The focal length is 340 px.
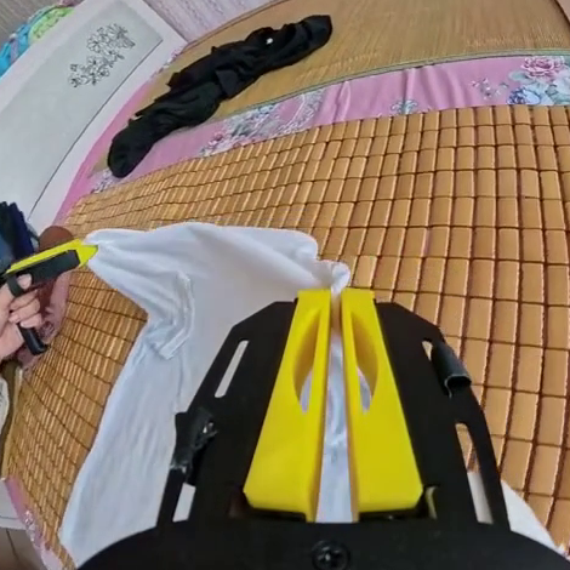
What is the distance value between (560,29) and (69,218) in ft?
4.285

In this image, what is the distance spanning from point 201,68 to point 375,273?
777 millimetres

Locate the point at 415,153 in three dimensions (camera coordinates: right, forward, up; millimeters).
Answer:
(154, 374, 161)

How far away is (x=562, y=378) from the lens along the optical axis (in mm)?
199

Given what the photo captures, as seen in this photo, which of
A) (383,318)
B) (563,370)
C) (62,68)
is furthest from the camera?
(62,68)

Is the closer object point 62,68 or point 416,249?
point 416,249

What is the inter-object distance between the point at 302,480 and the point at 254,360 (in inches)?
1.38

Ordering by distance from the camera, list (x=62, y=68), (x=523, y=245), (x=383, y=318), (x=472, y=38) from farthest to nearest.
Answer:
(x=62, y=68) → (x=472, y=38) → (x=523, y=245) → (x=383, y=318)

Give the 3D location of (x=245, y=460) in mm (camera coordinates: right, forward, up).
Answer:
(-9, 65, -36)

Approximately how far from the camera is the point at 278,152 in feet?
1.709

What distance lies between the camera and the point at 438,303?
11.16 inches

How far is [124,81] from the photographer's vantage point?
4.078ft

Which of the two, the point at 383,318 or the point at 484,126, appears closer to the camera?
the point at 383,318

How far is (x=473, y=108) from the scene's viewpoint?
0.357m

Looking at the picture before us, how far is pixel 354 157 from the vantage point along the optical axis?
42.5 cm

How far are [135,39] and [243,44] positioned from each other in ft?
2.883

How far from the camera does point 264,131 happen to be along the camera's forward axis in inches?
22.79

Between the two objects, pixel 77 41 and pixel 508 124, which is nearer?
pixel 508 124

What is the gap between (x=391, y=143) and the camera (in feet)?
1.321

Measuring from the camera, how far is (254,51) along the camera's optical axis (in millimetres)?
735

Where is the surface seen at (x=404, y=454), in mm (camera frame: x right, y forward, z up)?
(24, 62, -35)

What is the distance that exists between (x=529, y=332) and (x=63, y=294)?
2.802 feet

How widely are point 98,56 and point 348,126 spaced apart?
1.348m
